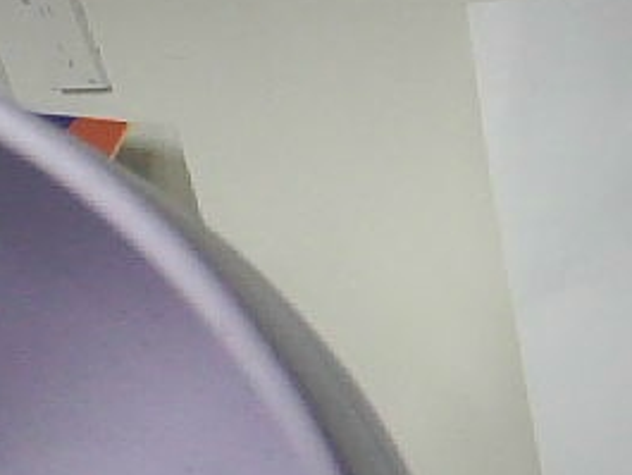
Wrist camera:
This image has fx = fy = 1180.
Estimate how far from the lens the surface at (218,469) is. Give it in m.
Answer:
It's roughly 0.148 m from the lens.
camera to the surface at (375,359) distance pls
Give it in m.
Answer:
Maybe 0.890 m.
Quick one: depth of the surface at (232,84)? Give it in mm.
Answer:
The camera is 898 mm from the surface at (232,84).
